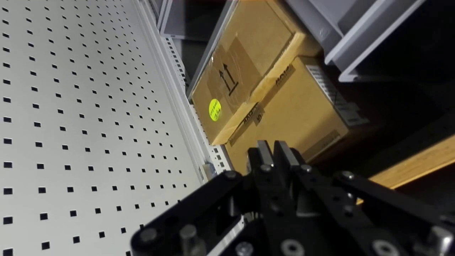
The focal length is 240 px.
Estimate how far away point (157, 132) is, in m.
0.632
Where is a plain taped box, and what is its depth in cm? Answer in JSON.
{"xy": [288, 113], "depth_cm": 55.7}
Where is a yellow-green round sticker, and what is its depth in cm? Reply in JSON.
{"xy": [215, 110], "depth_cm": 71.9}
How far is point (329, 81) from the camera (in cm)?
51.8
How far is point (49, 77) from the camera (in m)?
0.471
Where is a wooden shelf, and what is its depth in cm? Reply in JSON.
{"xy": [419, 165], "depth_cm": 30.7}
